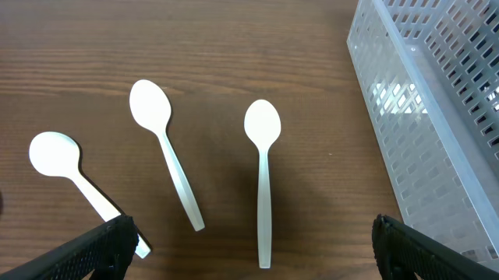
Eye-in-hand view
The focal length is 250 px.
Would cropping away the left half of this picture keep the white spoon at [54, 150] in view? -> no
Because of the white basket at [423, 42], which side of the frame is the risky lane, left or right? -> right
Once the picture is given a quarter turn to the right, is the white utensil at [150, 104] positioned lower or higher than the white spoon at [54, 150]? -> lower
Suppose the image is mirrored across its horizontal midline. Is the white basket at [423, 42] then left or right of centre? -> right
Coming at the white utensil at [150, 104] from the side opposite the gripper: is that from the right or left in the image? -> left
